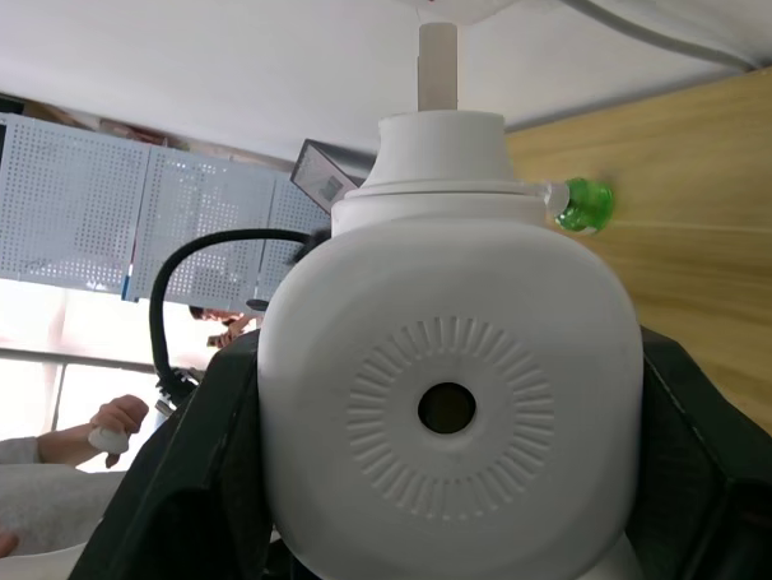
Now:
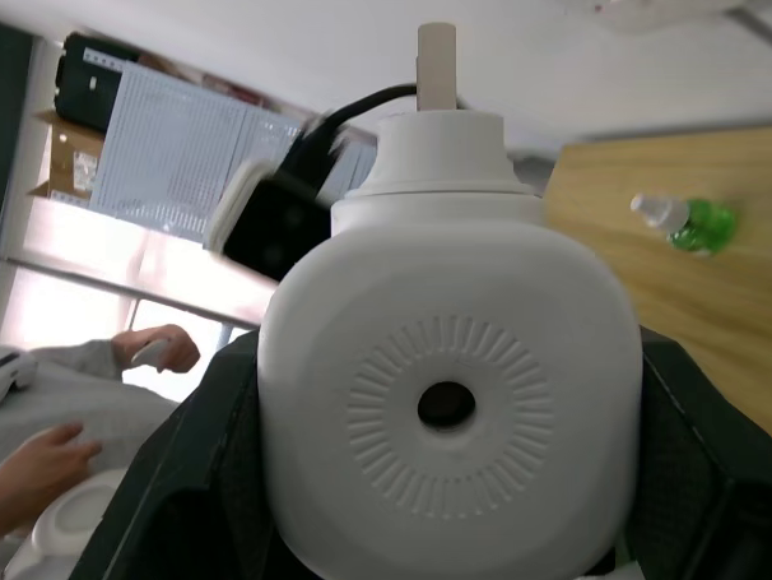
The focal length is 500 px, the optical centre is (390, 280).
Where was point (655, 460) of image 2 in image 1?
on the gripper
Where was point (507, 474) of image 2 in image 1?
moved
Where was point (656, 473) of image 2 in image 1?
on the gripper
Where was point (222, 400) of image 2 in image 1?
on the gripper
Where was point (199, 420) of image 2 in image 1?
on the gripper
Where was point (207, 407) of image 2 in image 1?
on the gripper
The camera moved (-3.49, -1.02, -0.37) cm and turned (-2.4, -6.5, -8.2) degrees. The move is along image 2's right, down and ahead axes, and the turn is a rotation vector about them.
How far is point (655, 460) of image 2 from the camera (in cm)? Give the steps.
In image 1: it moves with the camera, so can't triangulate
Estimated depth ≈ 7.1 cm
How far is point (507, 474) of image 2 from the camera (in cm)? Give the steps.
In image 1: it moved, so can't triangulate
Estimated depth ≈ 7.2 cm
